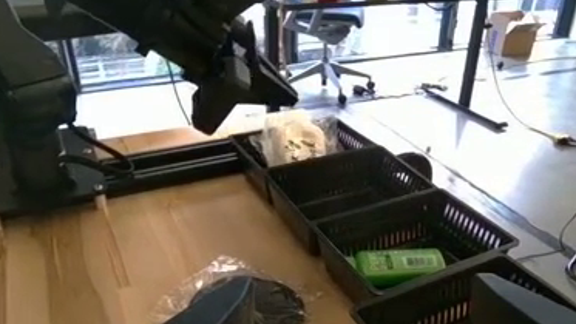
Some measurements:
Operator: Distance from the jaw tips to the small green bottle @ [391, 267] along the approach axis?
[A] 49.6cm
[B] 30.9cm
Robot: [B] 30.9cm
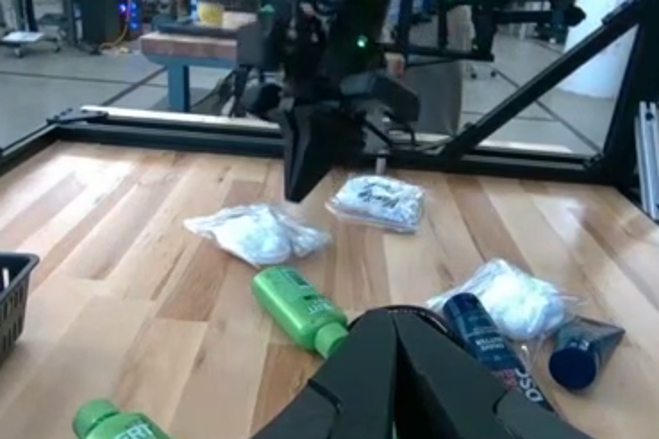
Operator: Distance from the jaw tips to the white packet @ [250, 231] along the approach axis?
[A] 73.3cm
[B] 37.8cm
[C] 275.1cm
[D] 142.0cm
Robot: [B] 37.8cm
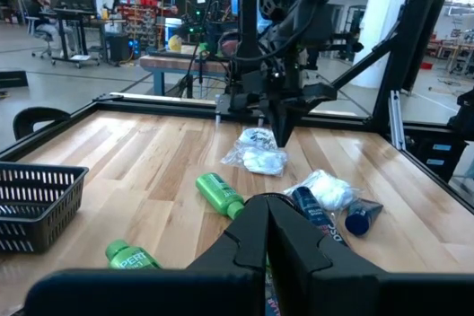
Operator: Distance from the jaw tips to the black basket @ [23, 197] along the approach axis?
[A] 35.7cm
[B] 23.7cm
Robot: [B] 23.7cm
